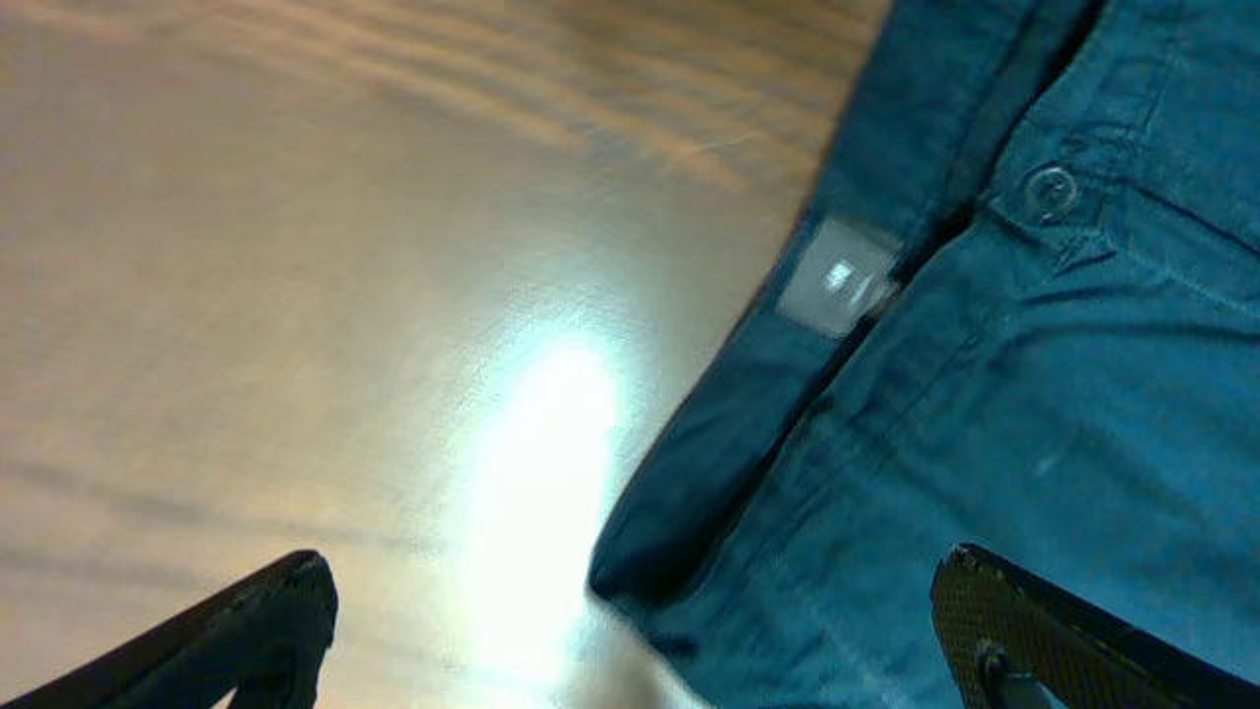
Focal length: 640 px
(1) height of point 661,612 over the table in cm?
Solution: 2.0 cm
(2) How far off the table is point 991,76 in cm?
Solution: 0.0 cm
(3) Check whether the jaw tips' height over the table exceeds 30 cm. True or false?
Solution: false
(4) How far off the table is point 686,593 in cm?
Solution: 1.7 cm
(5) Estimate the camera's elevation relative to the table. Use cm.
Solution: 24.0 cm
